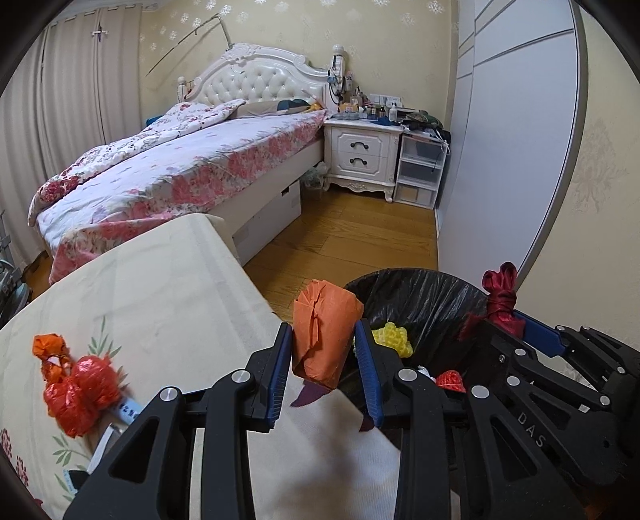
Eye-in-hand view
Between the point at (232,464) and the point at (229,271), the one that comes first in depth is the point at (232,464).
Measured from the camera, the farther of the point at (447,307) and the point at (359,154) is the point at (359,154).
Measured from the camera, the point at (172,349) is 16.3 cm away.
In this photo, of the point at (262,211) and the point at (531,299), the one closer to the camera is the point at (531,299).
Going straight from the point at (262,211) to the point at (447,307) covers 104.2 cm.
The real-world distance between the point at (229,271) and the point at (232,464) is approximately 20.7 cm.
